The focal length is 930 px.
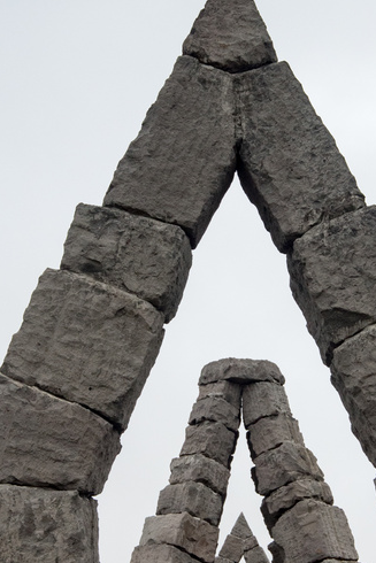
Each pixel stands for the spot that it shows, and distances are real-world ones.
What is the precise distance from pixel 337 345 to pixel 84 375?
151 cm

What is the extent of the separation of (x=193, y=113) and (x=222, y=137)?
0.25m

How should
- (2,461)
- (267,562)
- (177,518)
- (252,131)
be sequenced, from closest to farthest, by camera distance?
(2,461) < (252,131) < (177,518) < (267,562)

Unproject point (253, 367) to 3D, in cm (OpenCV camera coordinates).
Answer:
(80, 105, 1133)

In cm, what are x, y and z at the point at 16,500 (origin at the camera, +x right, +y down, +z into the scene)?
(-93, 119, 505)

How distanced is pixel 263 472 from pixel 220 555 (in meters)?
3.74

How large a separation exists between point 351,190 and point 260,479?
579 centimetres

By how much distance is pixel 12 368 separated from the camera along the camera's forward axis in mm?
5403

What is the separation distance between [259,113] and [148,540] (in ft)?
19.2

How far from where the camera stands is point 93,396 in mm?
5378

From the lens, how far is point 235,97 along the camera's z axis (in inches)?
246

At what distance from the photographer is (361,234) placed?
5603 mm

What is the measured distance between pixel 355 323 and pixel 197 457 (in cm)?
562

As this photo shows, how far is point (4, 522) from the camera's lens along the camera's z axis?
16.4ft

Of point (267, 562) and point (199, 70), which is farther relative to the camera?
point (267, 562)

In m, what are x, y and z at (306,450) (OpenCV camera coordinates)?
(1.41, 2.02, 10.87)

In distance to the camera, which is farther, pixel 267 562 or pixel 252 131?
pixel 267 562

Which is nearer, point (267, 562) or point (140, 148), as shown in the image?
point (140, 148)

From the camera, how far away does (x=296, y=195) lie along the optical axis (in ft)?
19.3

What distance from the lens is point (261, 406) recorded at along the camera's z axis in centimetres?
1112

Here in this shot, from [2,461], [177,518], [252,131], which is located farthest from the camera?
[177,518]

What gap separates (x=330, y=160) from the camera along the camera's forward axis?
5.93 m

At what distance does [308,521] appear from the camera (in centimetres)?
1023
